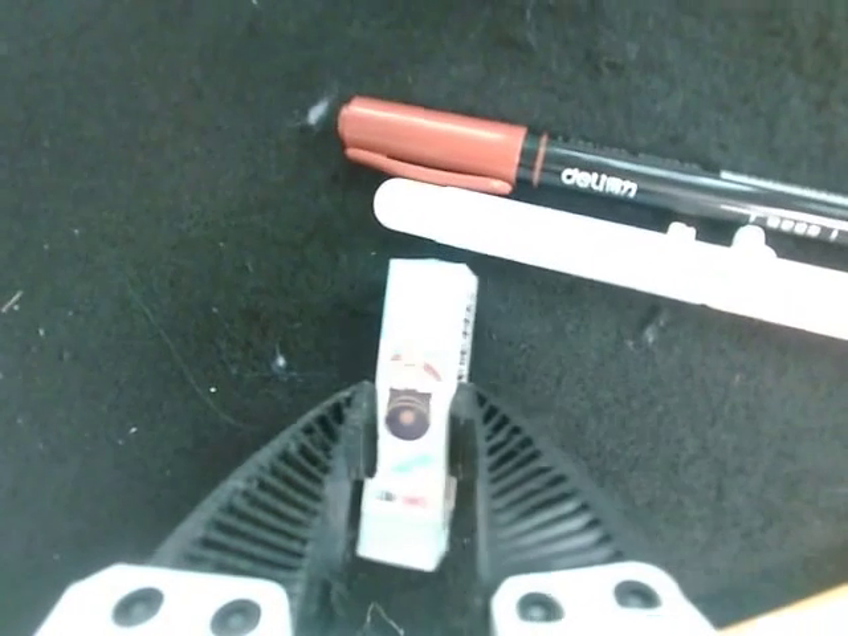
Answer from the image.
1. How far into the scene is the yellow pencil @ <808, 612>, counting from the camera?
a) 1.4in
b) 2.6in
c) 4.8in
c
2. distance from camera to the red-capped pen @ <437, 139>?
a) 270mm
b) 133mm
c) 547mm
b
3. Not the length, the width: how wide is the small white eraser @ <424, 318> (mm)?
15mm.
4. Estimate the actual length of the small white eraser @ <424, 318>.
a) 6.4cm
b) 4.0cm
a
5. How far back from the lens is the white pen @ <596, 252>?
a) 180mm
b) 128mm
b
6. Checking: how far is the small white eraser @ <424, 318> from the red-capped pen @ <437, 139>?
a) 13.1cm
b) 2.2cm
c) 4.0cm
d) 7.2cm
c
